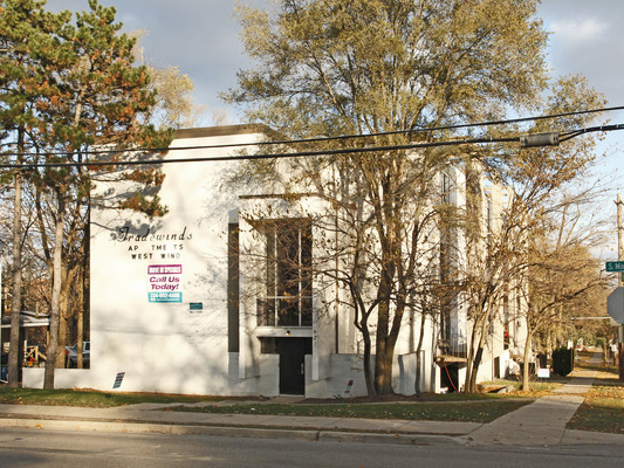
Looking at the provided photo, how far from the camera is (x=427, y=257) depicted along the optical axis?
70.7ft

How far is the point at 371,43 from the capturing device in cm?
1959

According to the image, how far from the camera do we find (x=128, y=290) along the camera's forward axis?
27.2m

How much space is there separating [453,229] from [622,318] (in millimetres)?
9350

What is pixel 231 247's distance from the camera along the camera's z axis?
25.1 metres

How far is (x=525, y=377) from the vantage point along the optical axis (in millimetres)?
28932

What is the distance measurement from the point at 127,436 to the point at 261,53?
40.6ft

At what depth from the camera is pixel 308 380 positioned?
23.9m

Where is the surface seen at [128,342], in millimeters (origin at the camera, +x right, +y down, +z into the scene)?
(-6969, 4106, 26986)

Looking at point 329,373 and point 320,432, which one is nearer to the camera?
point 320,432

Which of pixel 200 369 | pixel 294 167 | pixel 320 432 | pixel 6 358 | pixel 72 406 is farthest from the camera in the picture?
pixel 6 358

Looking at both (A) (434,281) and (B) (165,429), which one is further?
(A) (434,281)

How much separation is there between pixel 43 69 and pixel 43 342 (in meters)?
34.6

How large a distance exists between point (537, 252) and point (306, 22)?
1048 centimetres

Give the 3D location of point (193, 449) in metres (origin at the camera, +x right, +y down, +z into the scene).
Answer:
(-1.99, 3.64, 11.98)

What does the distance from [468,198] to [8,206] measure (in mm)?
28641

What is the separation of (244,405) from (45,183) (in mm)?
12748

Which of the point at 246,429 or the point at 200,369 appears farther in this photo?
the point at 200,369

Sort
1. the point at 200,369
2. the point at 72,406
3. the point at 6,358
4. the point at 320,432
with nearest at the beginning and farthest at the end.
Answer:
the point at 320,432
the point at 72,406
the point at 200,369
the point at 6,358

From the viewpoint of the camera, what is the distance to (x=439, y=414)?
1539cm

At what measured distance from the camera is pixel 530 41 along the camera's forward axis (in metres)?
19.6

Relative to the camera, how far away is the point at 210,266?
26.0 meters

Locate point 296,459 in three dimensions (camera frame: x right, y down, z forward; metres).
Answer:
(-0.23, 3.47, 10.96)
